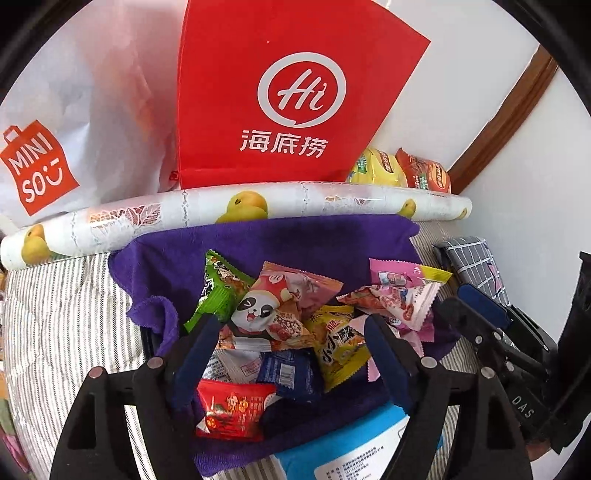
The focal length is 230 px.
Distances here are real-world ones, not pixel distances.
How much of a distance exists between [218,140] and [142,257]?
132 mm

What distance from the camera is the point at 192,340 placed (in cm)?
8.3

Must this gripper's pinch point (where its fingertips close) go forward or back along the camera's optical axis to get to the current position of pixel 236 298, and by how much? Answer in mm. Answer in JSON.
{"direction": "forward", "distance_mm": 33}

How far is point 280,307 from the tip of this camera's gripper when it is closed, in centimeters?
3.0

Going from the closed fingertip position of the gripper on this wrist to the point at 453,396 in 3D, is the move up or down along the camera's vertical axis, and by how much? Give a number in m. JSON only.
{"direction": "down", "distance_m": 0.016}

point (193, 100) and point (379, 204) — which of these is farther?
point (379, 204)

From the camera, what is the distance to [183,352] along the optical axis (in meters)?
0.08

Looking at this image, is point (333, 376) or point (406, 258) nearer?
point (333, 376)

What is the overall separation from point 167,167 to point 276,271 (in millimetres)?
191

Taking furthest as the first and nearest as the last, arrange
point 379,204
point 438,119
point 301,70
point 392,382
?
1. point 438,119
2. point 379,204
3. point 301,70
4. point 392,382

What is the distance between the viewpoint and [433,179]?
0.42m

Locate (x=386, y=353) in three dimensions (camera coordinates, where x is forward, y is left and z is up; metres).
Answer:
(0.083, -0.040, -0.041)

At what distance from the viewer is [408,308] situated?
19.7cm

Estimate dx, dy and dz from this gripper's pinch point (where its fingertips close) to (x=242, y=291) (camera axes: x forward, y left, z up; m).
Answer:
(0.047, 0.038, 0.007)

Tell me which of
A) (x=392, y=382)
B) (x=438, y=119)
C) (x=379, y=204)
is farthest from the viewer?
(x=438, y=119)

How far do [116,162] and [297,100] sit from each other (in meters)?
0.18

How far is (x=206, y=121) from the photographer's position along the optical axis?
170 millimetres

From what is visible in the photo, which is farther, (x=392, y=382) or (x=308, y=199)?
(x=308, y=199)

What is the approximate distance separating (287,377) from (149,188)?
0.24 m

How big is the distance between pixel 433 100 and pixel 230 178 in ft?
1.36

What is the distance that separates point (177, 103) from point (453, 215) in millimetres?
511

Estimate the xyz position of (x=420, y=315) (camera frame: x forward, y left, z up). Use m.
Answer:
(0.193, -0.128, -0.059)

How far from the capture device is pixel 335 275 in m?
0.26

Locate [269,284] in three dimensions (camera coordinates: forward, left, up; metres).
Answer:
(0.165, 0.016, -0.021)

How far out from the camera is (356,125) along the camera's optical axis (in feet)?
0.70

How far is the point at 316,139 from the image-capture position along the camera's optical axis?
221 millimetres

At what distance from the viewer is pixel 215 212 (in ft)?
0.65
